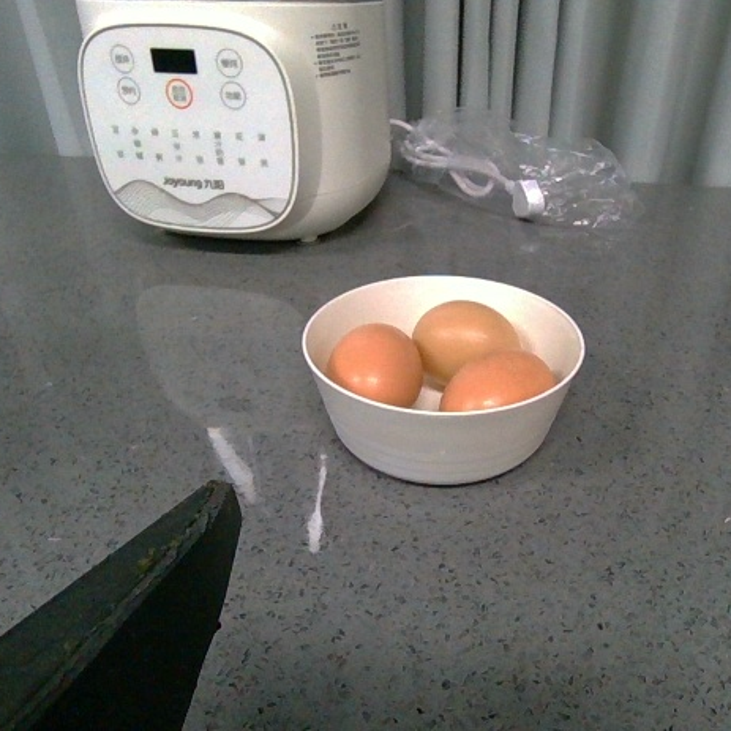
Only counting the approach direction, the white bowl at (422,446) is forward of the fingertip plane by 0.108 m.
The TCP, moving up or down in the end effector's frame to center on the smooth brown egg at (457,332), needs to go 0.061 m down.
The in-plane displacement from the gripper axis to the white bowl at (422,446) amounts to 0.012 m left and 0.073 m down.
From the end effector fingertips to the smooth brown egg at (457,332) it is 0.186 m.
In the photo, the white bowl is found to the left of the gripper.
